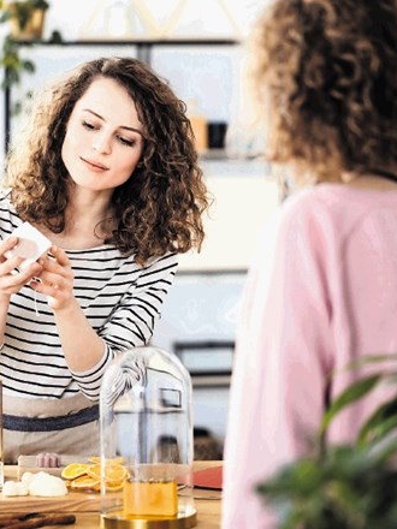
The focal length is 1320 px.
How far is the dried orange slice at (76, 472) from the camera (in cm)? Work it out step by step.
Edges: (60, 476), (89, 465)
True size ≈ 5.5 cm
Size in the image = √((89 − 60)² + (476 − 465)²) = 31 px
Depth = focal length × true size ÷ size in the image = 1320 × 5.5 ÷ 31 = 234.2 cm
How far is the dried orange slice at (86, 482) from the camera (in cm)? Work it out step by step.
Edges: (68, 482), (100, 483)
True size ≈ 5.8 cm
Size in the image = √((100 − 68)² + (483 − 482)²) = 32 px
Depth = focal length × true size ÷ size in the image = 1320 × 5.8 ÷ 32 = 239.2 cm
